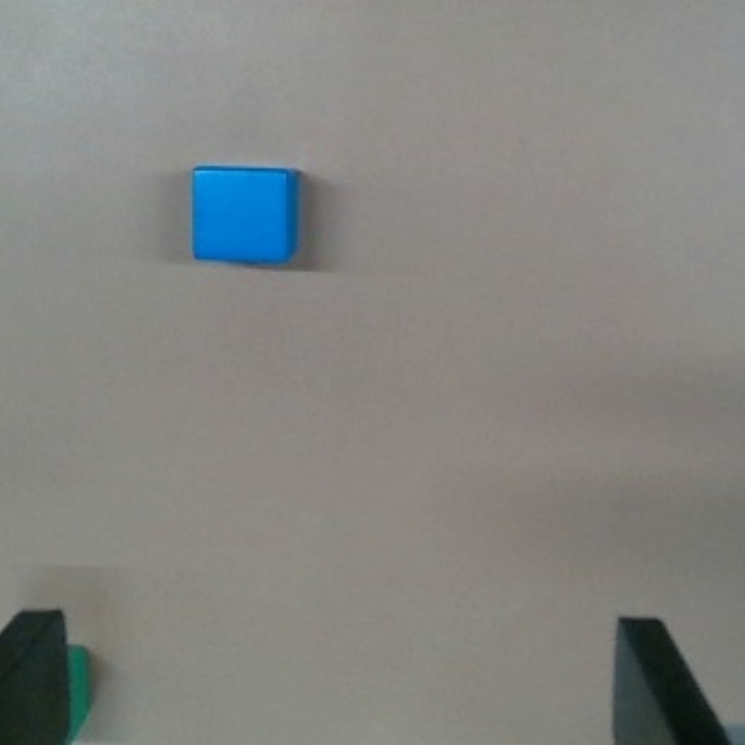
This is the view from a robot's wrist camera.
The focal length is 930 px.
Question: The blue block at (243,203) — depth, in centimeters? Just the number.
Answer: 47.4

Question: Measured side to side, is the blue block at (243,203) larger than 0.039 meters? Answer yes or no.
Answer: Yes

